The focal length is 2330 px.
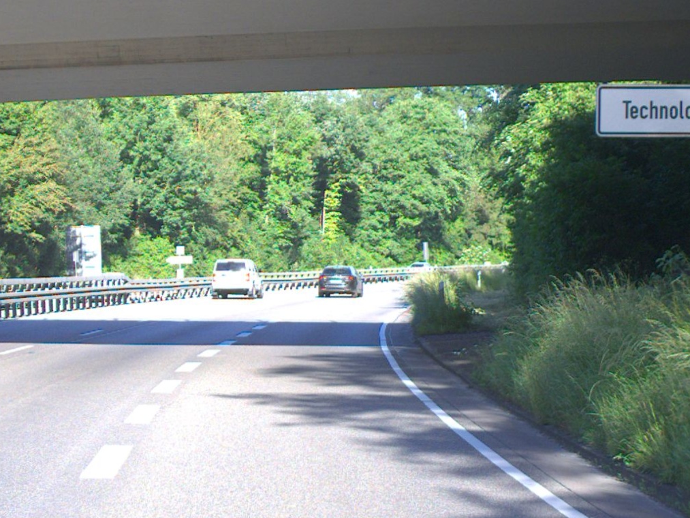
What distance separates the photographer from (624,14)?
122 ft

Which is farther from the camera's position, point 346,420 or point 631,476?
point 346,420

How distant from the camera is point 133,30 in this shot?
37.6 m

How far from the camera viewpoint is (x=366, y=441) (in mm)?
20567

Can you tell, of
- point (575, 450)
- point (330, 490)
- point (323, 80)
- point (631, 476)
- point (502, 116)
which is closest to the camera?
point (330, 490)

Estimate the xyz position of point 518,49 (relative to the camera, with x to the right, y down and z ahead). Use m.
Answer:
(3.15, -3.79, 42.84)

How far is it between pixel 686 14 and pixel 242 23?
701 centimetres

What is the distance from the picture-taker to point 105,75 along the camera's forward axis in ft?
148

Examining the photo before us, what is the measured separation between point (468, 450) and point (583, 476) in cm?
241

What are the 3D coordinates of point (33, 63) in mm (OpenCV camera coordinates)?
(-5851, -3662, 43723)

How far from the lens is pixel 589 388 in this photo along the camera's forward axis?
20.9 metres

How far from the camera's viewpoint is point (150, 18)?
1433 inches

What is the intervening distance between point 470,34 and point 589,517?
2876 centimetres

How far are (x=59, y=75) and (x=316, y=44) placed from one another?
207 inches

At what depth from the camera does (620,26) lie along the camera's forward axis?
140 feet

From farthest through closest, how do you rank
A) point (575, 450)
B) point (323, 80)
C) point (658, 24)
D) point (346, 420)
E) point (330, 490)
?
point (323, 80) > point (658, 24) > point (346, 420) > point (575, 450) > point (330, 490)

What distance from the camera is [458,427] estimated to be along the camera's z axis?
74.0 feet

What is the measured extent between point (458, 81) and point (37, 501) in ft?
106

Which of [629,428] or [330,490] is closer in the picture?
[330,490]

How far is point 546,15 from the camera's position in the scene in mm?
36986

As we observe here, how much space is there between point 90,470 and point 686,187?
34.0 m

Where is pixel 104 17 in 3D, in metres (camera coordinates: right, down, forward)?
(-3.74, -3.73, 36.25)

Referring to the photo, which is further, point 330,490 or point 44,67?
point 44,67
